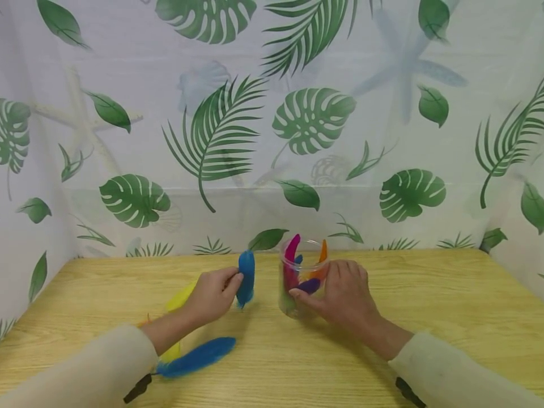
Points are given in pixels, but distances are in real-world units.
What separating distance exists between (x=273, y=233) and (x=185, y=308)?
1.017 feet

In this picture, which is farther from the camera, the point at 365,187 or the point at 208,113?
the point at 365,187

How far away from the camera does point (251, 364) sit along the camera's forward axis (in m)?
0.46

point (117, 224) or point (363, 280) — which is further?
point (117, 224)

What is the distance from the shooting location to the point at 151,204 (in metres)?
0.62

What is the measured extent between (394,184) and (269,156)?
0.911 ft

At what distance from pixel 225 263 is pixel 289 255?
0.674 ft

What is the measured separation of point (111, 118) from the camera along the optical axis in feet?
1.69

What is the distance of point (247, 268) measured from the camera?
0.50 m

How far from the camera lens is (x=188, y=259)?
2.258 feet

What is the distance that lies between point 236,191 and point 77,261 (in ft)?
1.45

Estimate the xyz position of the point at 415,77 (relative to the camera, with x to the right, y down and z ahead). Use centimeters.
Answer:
(24.9, -24.3, 52.7)

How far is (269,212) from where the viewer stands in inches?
25.22

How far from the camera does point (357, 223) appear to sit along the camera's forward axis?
677 mm

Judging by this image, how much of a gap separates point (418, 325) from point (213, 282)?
0.37m

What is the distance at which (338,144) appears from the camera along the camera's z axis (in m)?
0.57

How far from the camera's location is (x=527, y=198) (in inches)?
23.59

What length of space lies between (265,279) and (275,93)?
0.41 m

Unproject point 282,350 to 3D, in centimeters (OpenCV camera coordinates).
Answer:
(1.7, 26.5, 48.1)

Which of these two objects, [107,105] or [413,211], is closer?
[107,105]

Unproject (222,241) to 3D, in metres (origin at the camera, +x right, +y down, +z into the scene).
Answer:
(-0.116, 0.098, 0.686)
